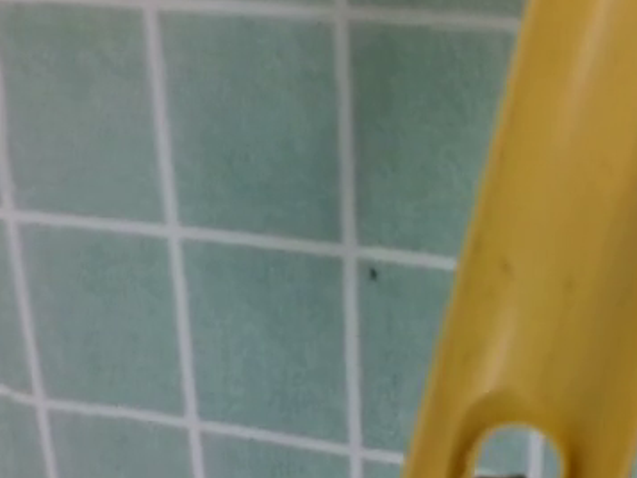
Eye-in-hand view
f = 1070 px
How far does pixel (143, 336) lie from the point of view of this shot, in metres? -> Its depth is about 0.266 metres.
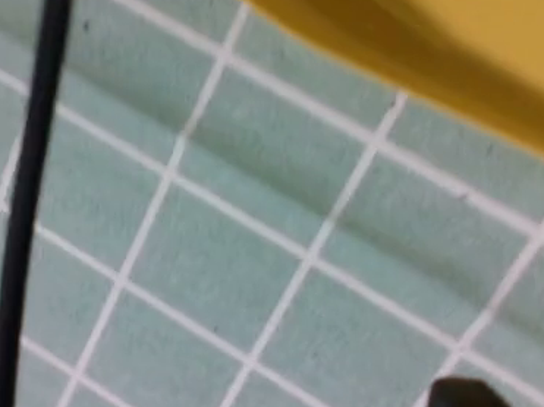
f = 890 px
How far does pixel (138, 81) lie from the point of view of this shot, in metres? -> Its depth is about 0.255 metres.
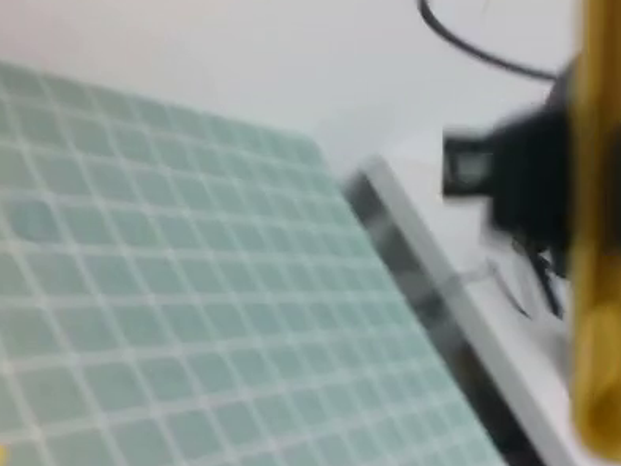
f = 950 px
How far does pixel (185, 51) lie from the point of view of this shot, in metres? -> Its depth is about 0.801 metres.
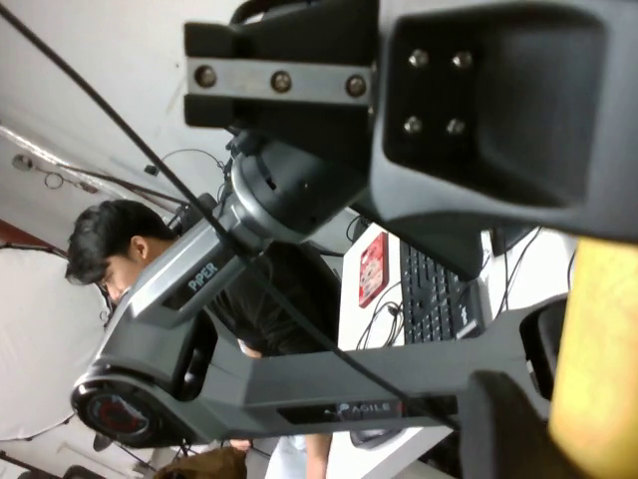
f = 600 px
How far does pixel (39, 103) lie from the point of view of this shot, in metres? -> Its depth is about 2.917 metres.
